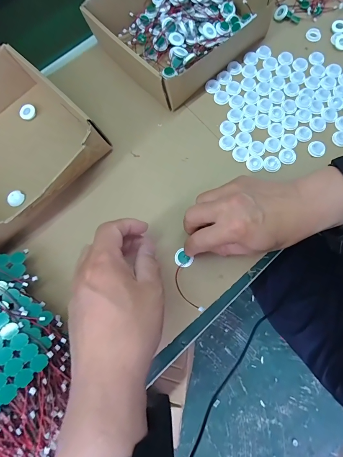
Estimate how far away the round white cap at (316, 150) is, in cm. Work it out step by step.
Edge pixels: (307, 149), (325, 149)
True size ≈ 2.5 cm
Size in pixels = 325 − 307 = 18 px
Focal length ≈ 270 px
Depth = focal length × true size ÷ size in pixels = 270 × 2.5 ÷ 18 = 37.5 cm
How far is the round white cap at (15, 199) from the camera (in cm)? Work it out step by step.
Edge pixels: (6, 198), (25, 198)
True size ≈ 2.5 cm
Size in pixels = 25 − 6 = 19 px
Depth = focal length × true size ÷ size in pixels = 270 × 2.5 ÷ 19 = 35.5 cm
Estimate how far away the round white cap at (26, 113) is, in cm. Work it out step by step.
Edge pixels: (18, 112), (36, 112)
True size ≈ 2.6 cm
Size in pixels = 36 − 18 = 18 px
Depth = focal length × true size ÷ size in pixels = 270 × 2.6 ÷ 18 = 39.0 cm
